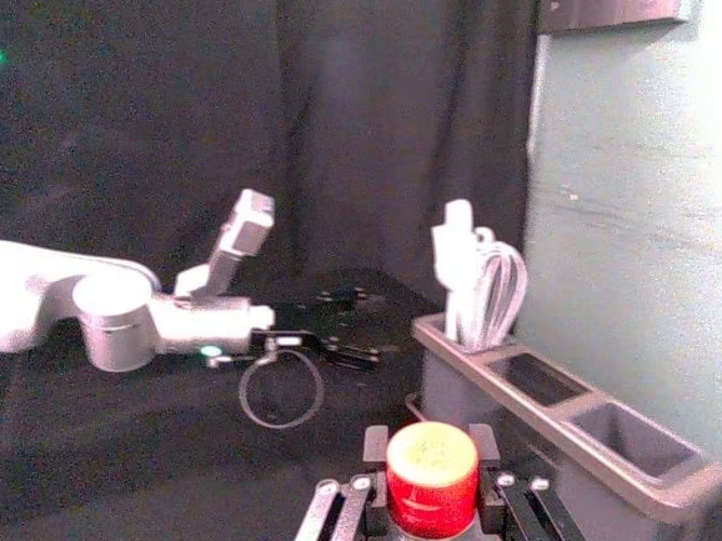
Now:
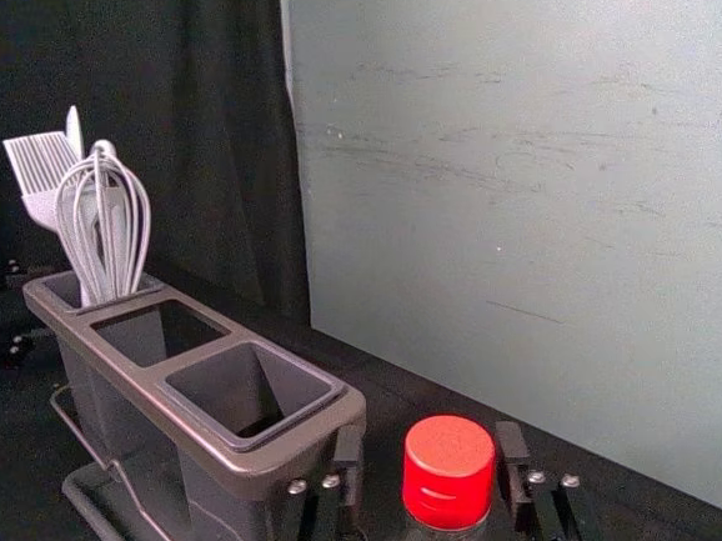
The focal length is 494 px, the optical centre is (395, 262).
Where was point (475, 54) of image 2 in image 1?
out of view
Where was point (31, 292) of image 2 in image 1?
[425, 329]
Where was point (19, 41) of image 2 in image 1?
[338, 110]
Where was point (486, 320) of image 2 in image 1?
[707, 395]
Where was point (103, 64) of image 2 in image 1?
[388, 126]
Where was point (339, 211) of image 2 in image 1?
[559, 265]
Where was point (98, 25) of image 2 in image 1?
[391, 96]
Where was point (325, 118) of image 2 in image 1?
[560, 179]
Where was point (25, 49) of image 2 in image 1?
[341, 115]
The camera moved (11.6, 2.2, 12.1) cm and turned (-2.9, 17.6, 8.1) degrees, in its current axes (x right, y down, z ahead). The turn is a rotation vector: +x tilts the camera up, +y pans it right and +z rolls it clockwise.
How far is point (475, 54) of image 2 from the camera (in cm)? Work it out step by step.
Same point in image 1: out of view, so can't triangulate
Estimated depth ≈ 66.9 cm
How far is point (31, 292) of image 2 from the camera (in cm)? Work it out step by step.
Same point in image 1: (425, 329)
Lens distortion: small
Without the rotation = (425, 329) rotated by (2.9, -17.6, -8.1) degrees = (279, 311)
Disparity in x = 279 - 31 = 248 px
Pixels from centre = 279 - 395 = -116 px
Depth = (focal length * move right - pixels from centre * move ahead) / disparity = (494 * 11.6 - (-116) * 12.1) / 248 = (5730.4 - (-1403.6)) / 248 = 7134 / 248 = 28.8 cm
